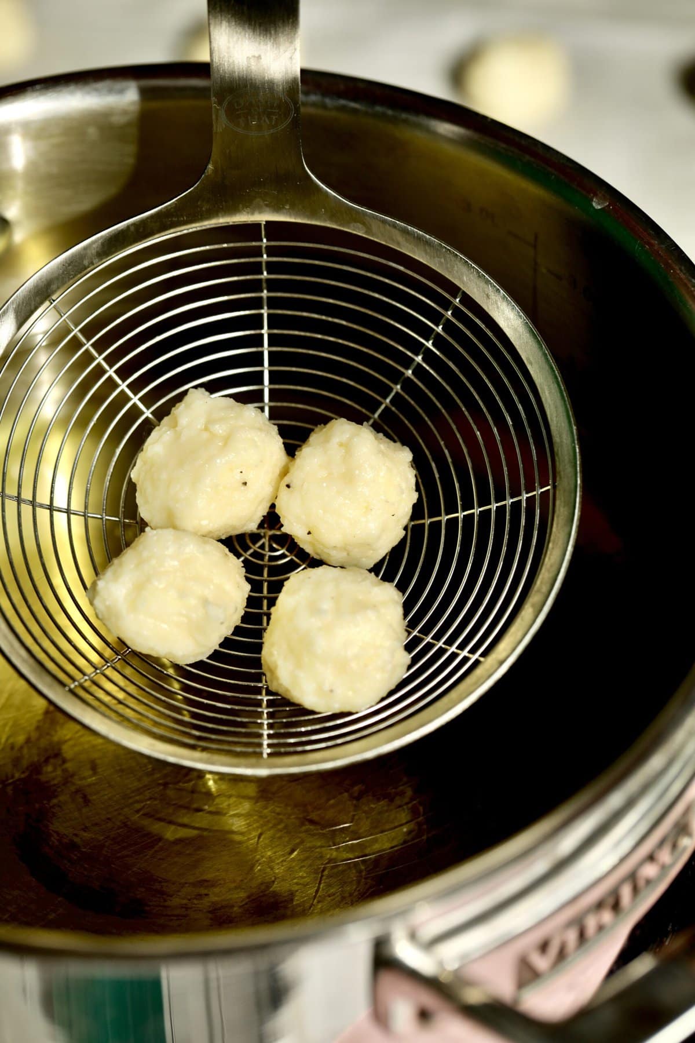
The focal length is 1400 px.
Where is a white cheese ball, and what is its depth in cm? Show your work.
Pixel: (172, 595)
Endpoints: (88, 595), (247, 594)
Span in the image = √((247 - 88)² + (595 - 594)²) = 159 px
Actual span ≈ 3.6 cm
Distance from the camera = focal length · actual span / span in the image = 1400 · 3.6 / 159 = 31.7 cm
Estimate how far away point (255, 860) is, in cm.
32.1
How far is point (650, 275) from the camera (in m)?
0.329
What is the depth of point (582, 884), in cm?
25.8
